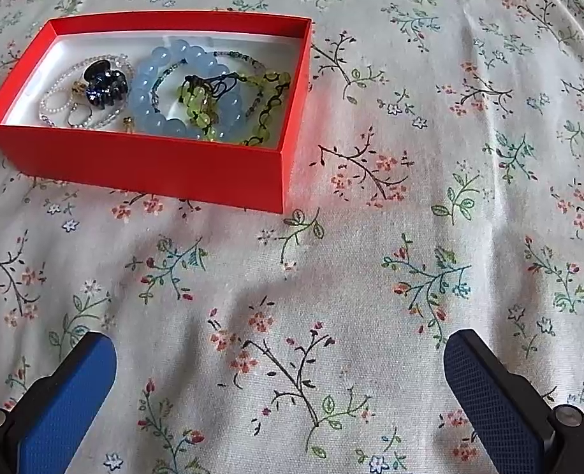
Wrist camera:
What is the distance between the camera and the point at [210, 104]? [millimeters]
It's roughly 177 millimeters from the lens.
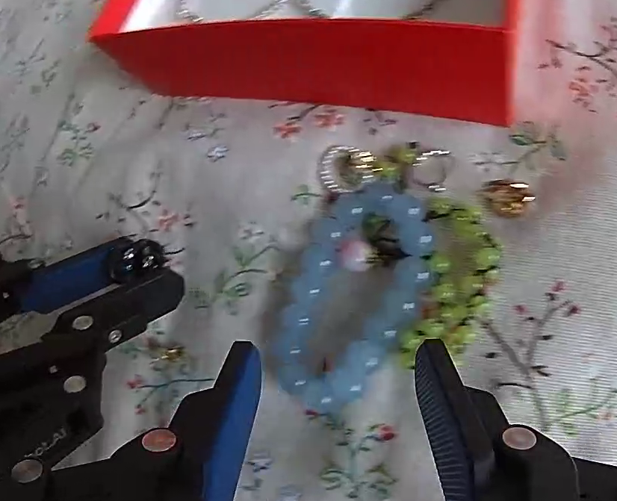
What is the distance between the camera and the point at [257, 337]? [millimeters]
It's roughly 172 millimeters from the lens.
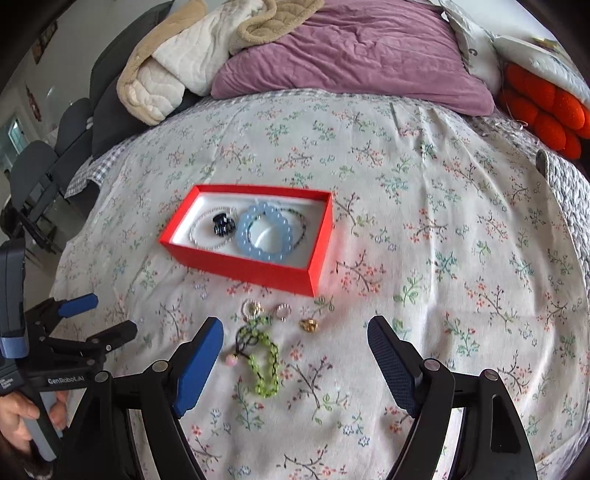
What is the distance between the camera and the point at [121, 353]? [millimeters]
It's roughly 211 millimeters from the lens.
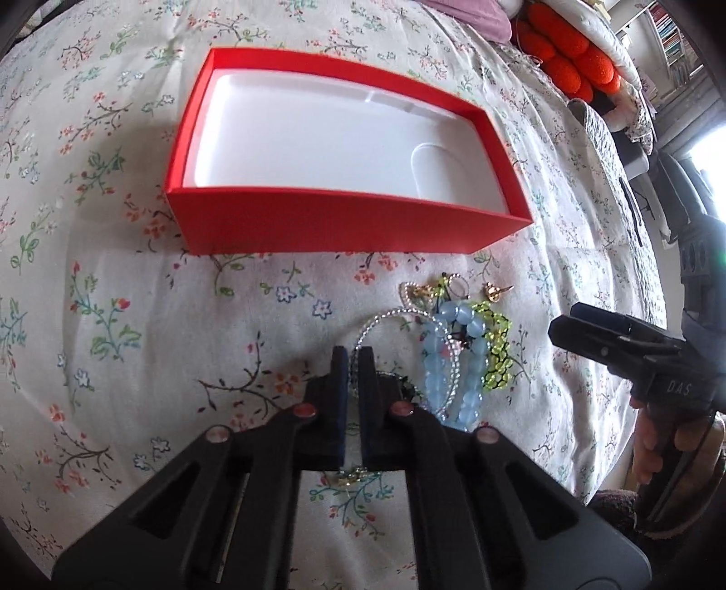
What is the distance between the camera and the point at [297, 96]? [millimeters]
It's roughly 119 millimeters from the lens.
